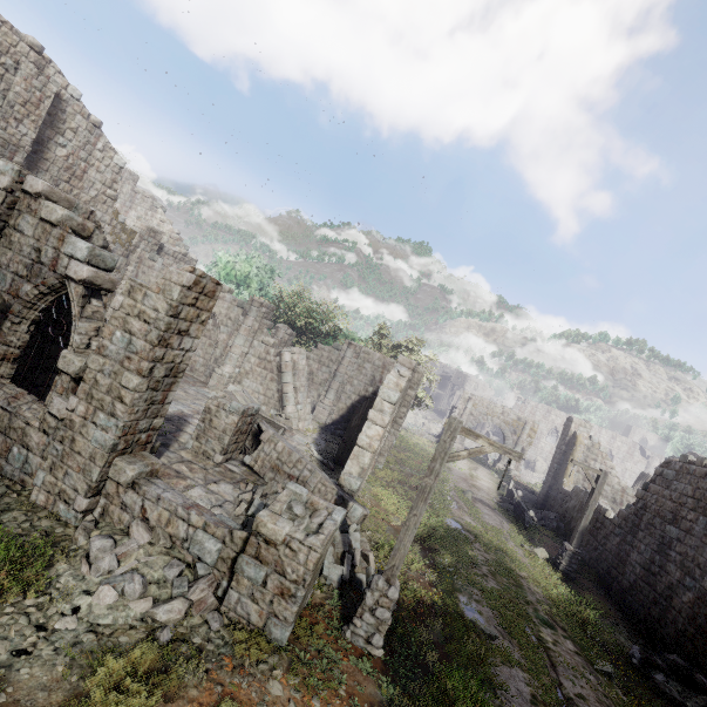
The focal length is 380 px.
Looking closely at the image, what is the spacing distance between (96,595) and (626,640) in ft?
52.4

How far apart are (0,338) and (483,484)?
27.1m

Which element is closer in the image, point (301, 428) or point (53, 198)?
point (53, 198)

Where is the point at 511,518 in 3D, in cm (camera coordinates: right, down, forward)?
(875, 915, 2113)

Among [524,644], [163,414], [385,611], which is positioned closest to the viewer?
[385,611]

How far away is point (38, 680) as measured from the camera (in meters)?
4.68

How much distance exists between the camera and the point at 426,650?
809cm

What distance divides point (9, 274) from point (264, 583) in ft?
29.8

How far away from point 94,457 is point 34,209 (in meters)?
6.17

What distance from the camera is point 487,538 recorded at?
16415 mm

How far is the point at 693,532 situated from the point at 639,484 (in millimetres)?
27008

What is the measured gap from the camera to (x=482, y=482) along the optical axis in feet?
90.6

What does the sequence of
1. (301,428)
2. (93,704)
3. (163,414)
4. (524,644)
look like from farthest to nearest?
1. (301,428)
2. (524,644)
3. (163,414)
4. (93,704)

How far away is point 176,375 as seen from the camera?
855 cm

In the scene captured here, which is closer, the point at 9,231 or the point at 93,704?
the point at 93,704

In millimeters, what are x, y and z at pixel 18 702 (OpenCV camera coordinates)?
(-3898, 4053, 4383)

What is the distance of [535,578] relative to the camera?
14.3 m

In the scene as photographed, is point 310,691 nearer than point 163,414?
Yes

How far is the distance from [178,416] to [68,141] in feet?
50.4

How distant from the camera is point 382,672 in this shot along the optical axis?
7.08m

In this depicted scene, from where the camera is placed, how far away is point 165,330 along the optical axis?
7633 mm

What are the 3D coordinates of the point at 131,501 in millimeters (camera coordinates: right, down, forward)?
(-4546, 3020, 7681)

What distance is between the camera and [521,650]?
9493 mm
